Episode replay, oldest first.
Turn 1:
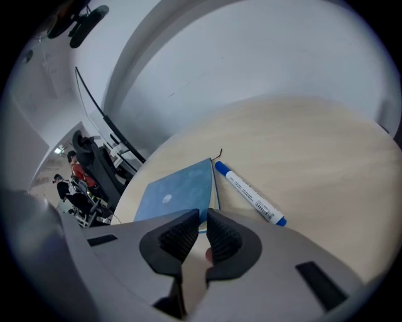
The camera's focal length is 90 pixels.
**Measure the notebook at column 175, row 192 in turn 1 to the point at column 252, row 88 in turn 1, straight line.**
approx. 0.692 m

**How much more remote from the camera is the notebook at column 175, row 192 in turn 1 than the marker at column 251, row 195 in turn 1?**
approx. 0.055 m

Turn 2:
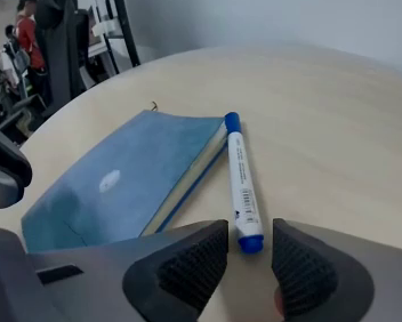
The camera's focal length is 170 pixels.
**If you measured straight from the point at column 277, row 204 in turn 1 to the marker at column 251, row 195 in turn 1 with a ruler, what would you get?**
approx. 0.038 m

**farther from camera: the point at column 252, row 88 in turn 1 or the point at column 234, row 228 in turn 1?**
the point at column 252, row 88 in turn 1

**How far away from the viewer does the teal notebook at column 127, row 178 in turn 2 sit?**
approx. 0.161 m

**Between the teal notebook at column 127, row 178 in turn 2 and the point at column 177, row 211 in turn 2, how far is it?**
approx. 0.057 m

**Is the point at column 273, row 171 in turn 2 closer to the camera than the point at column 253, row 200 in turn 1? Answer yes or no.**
no

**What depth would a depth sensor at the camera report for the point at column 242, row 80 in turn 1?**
approx. 0.455 m

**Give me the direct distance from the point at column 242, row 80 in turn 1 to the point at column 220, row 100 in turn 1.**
approx. 0.200 m

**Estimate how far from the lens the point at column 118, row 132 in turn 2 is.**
approx. 0.227 m

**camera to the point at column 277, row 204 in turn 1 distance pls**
approx. 0.099 m

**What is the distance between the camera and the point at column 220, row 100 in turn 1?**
approx. 0.604 m

